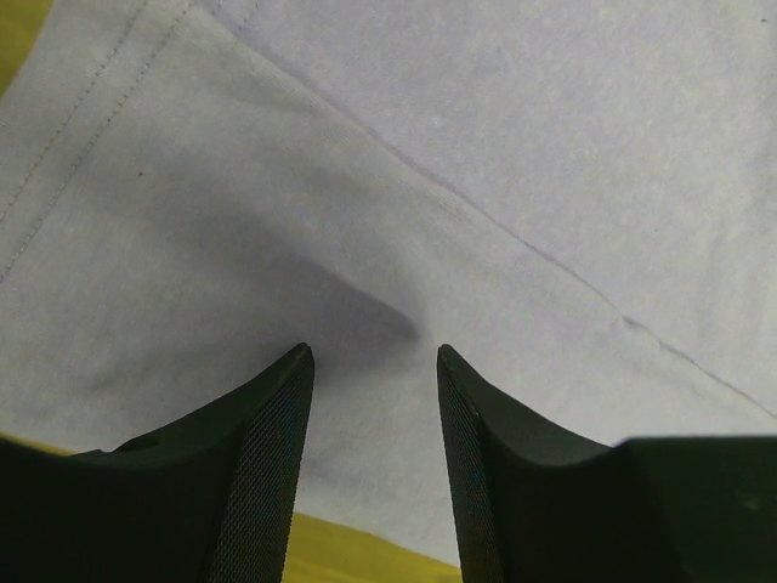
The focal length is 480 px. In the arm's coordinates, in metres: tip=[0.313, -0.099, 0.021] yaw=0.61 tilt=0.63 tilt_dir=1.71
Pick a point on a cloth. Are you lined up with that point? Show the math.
Cloth: pixel (529, 185)
Where the gripper would land if lowered straight down: (363, 345)
Gap right in the image: about 0.057 m
Gap up in the image: about 0.050 m
Image right, in the arm's axes = (cos(yaw), sin(yaw)) = (cos(0.61), sin(0.61)) = (0.820, 0.573)
Image up, in the arm's axes = (-sin(yaw), cos(yaw)) = (-0.573, 0.820)
Move = gap right * image right + gap up * image up = 0.057 * (0.820, 0.573) + 0.050 * (-0.573, 0.820) = (0.018, 0.074) m
Goal = tip + move = (0.313, -0.099) + (0.018, 0.074) = (0.331, -0.025) m
Length of the move = sqrt(0.018^2 + 0.074^2) = 0.076 m
Lined up (within 0.02 m)? 0.076 >= 0.02, so no
